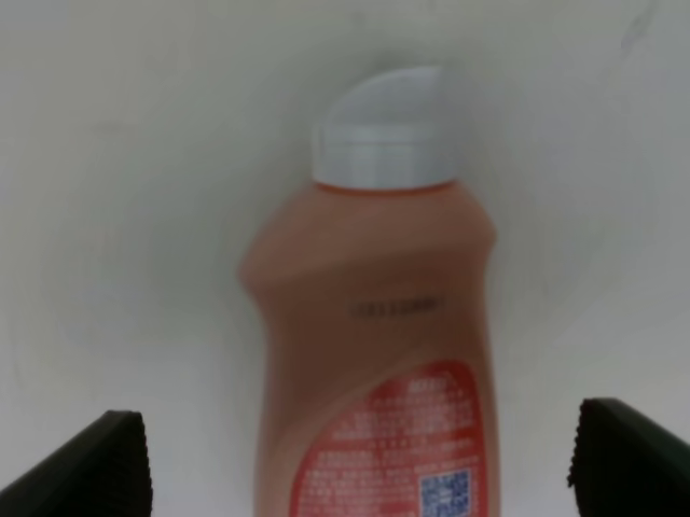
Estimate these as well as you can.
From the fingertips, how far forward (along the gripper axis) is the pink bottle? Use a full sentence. Depth-wise, along the approach, the pink bottle lies in front of the fingers by 1.0 cm.
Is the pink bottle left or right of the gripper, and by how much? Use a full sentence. The horizontal offset in the image from the tool tip to the pink bottle is 0.1 cm to the left.
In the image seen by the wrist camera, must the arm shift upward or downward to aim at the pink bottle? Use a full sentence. For the fingers to point right at the pink bottle, the wrist-cam view says move up.
